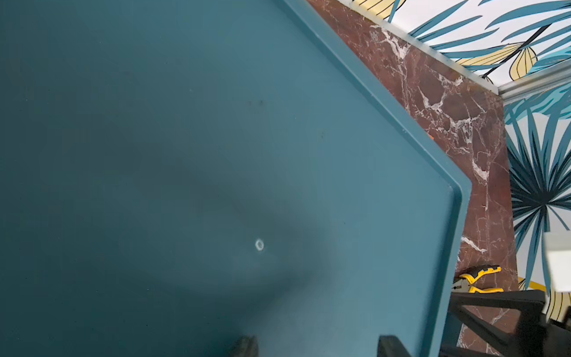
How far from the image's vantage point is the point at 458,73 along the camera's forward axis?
0.597m

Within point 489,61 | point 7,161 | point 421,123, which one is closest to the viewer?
point 7,161

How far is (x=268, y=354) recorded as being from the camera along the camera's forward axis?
0.324 feet

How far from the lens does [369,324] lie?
0.395 ft

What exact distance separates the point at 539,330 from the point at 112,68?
326 mm

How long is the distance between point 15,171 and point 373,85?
0.135 m

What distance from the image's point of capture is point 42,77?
0.095m

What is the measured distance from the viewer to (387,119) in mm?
146

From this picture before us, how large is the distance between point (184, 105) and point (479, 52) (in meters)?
0.708

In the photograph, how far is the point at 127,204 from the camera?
0.302ft

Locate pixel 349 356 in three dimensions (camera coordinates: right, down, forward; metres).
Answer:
(0.025, 0.064, 0.112)

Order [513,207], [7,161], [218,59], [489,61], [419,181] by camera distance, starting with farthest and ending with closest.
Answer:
[513,207] → [489,61] → [419,181] → [218,59] → [7,161]

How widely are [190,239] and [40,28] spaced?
76 millimetres

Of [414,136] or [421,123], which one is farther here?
[421,123]

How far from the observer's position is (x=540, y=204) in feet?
2.077

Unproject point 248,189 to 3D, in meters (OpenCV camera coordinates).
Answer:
(-0.013, 0.004, 0.110)

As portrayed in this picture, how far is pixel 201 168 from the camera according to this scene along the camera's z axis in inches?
4.10

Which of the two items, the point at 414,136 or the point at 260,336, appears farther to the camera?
the point at 414,136

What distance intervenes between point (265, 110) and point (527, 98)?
0.855 meters

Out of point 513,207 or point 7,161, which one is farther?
point 513,207

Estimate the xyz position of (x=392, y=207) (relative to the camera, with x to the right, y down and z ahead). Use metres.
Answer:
(0.052, 0.013, 0.138)

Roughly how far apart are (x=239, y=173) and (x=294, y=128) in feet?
0.095

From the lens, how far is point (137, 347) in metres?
0.083
